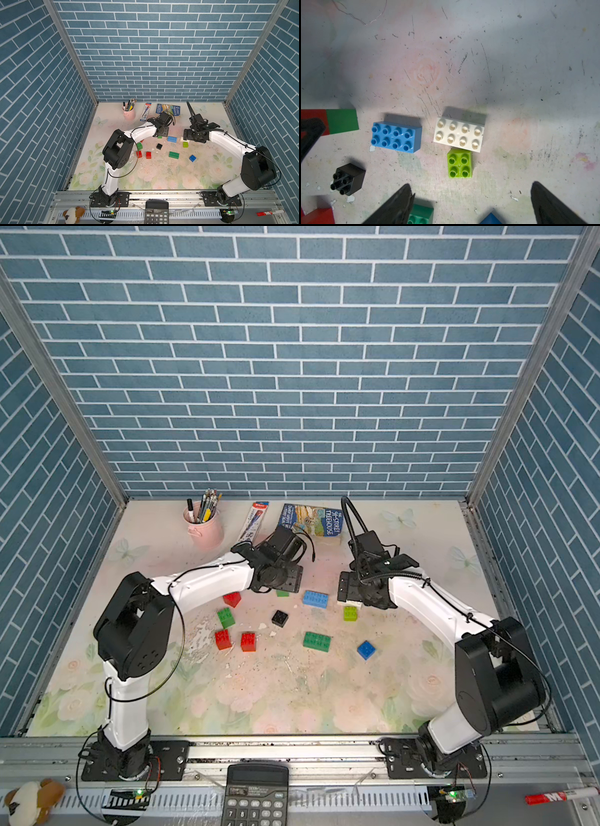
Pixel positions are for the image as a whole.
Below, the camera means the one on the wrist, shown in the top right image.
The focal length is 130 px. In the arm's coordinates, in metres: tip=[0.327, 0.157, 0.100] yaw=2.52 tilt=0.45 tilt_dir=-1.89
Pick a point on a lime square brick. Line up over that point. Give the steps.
Lime square brick: at (460, 165)
Where the gripper would land: (478, 151)
Gap right in the picture ≈ -0.022 m
Gap up in the picture ≈ -0.014 m
Picture right, in the arm's axes = (cos(yaw), sin(yaw)) = (cos(2.52), sin(2.52)) = (-0.813, 0.582)
Picture up, in the arm's axes = (-sin(yaw), cos(yaw)) = (-0.582, -0.813)
Move = gap right · picture right + gap up · picture up = -0.022 · (-0.813, 0.582) + (-0.014) · (-0.582, -0.813) = (0.026, -0.001) m
Target = tip + move = (0.327, 0.157) + (0.026, -0.001) = (0.353, 0.156) m
Distance to move = √(0.026² + (-0.001)²) = 0.026 m
Lined up already (within 0.02 m)? 0.026 ≥ 0.02, so no
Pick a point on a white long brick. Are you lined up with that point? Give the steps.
White long brick: at (459, 133)
Where the gripper would land: (478, 151)
Gap right in the picture ≈ -0.024 m
Gap up in the picture ≈ 0.026 m
Picture right, in the arm's axes = (cos(yaw), sin(yaw)) = (cos(2.52), sin(2.52)) = (-0.813, 0.582)
Picture up, in the arm's axes = (-sin(yaw), cos(yaw)) = (-0.582, -0.813)
Move = gap right · picture right + gap up · picture up = -0.024 · (-0.813, 0.582) + 0.026 · (-0.582, -0.813) = (0.004, -0.035) m
Target = tip + move = (0.327, 0.157) + (0.004, -0.035) = (0.331, 0.122) m
Distance to move = √(0.004² + (-0.035)²) = 0.035 m
Lined up (within 0.02 m)? 0.035 ≥ 0.02, so no
